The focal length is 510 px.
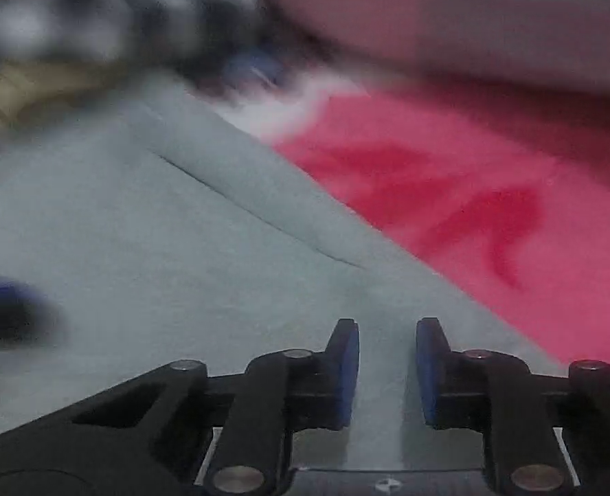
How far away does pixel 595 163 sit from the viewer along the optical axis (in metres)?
0.234

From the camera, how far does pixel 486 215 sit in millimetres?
227

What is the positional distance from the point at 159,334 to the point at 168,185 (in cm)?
8.9

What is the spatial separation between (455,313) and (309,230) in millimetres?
72

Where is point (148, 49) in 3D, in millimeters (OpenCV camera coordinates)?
(-108, -128, 313)

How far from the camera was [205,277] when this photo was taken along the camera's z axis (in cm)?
20.7

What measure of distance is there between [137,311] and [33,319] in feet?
0.161

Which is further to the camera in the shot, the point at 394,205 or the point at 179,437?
the point at 394,205

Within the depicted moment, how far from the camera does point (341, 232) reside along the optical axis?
215mm

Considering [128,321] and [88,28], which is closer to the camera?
[128,321]

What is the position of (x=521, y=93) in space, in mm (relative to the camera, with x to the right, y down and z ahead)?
(128, -93, 279)

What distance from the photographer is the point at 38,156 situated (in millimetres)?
269

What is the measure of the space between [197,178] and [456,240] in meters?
0.130

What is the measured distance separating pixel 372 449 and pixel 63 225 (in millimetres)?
181

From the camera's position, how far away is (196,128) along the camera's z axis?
282 millimetres

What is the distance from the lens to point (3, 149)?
0.912 ft

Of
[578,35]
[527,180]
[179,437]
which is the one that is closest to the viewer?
[179,437]

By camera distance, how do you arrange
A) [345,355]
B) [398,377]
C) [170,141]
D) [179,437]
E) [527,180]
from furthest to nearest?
[170,141] > [527,180] > [398,377] > [345,355] > [179,437]

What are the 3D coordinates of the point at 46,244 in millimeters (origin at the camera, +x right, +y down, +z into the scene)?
(-125, 1, 224)

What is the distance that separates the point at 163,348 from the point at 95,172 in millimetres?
121

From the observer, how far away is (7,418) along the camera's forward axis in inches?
6.44

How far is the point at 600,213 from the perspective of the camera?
0.212 m

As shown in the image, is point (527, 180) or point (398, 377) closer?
point (398, 377)
